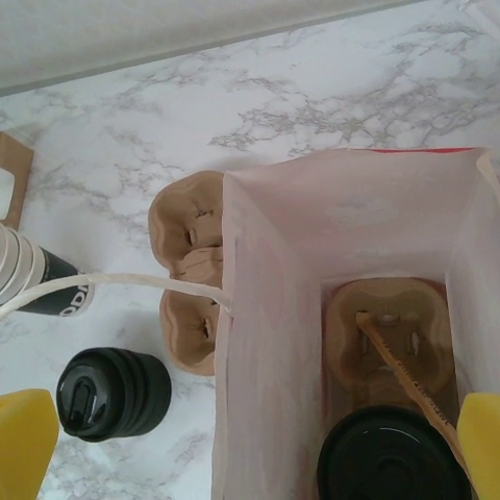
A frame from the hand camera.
Query: Give me the side offset to the red paper bag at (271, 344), measured from the fingertips.
Result: 0.7 centimetres right
Query: If I'm the end effector, what's the offset to the takeout coffee from my fingertips?
1) 8.2 centimetres left / 13.9 centimetres up / 9.9 centimetres forward
2) 8.2 centimetres left / 13.9 centimetres down / 9.9 centimetres forward
3) 8.2 centimetres right / 13.9 centimetres down / 9.9 centimetres forward
4) 8.2 centimetres right / 13.9 centimetres up / 9.9 centimetres forward
Result: 3)
Query: Give the distance from the end effector fingertips to the pulp carrier.
1) 28.5 centimetres
2) 58.3 centimetres
3) 13.9 centimetres
Result: 1)
Query: how much further forward from the jaw tips to the red paper bag
1) 12.1 centimetres
2) 17.0 centimetres
3) 23.9 centimetres
4) 33.5 centimetres
Result: 1)
